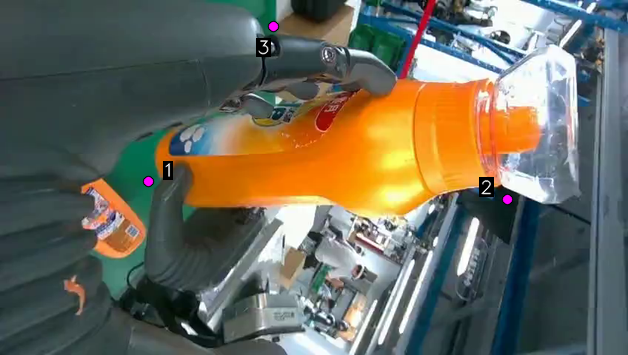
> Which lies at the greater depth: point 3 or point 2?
Probably point 2.
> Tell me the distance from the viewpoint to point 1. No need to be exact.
The camera is 60 cm from point 1.
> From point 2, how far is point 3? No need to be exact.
Around 303 cm.
